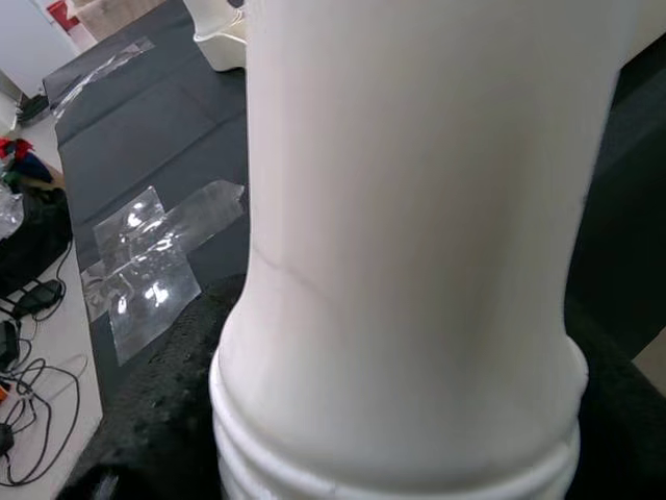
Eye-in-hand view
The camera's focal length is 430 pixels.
1. Which is farther out, the point at 215,149 or the point at 347,97?
point at 215,149
2. Which is farther out, the point at 145,71 or the point at 142,307?
point at 145,71
3. Which is farther out, the point at 200,272 or the point at 619,150?
point at 200,272
4. So how far away from us is the point at 168,355 in this picture? Measure in centimetres.
6.3
5. how far the point at 619,150 from the point at 142,307
Measure in centimetres.
23.1
6. Work out how far the point at 145,71 is from the point at 347,97. Measure in centimetres.
54.0
7. So how far is the point at 168,355 from the point at 215,149? Measure in centimetres.
26.2
